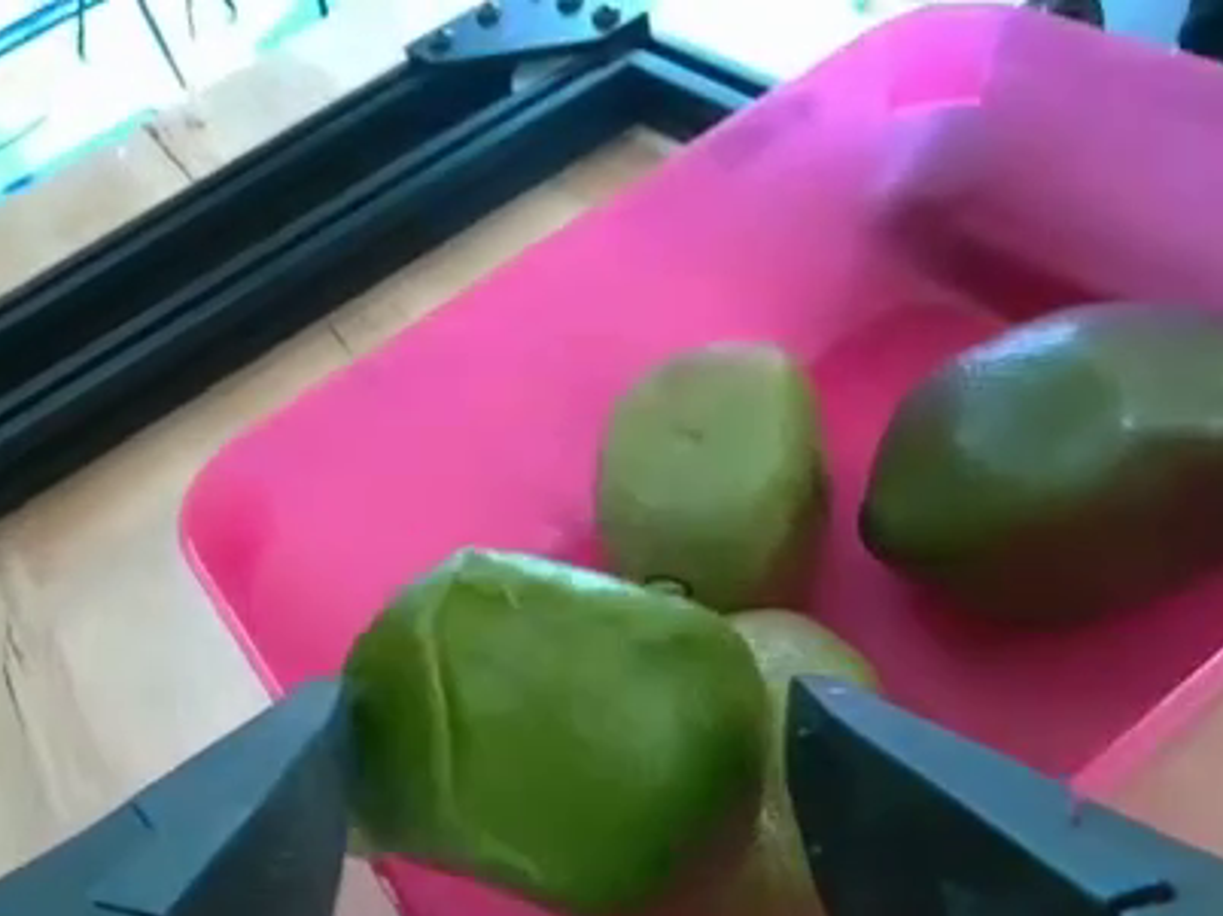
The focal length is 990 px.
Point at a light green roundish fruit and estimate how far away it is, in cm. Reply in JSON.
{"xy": [552, 686], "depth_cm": 10.1}
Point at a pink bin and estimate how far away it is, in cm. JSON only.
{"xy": [1011, 165], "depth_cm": 20.4}
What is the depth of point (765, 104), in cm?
19.2
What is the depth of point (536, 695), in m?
0.100
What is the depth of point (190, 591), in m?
0.245
